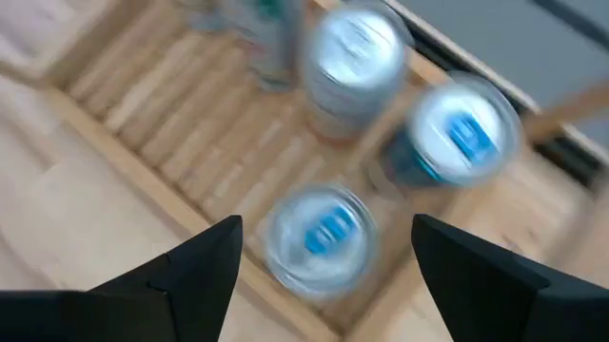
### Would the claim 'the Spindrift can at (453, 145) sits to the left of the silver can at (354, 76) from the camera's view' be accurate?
no

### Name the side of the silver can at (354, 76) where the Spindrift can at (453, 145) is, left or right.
right

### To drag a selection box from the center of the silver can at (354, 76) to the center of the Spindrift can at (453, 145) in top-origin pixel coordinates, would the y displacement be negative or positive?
positive

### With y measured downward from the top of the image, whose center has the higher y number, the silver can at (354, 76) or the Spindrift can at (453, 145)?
the Spindrift can

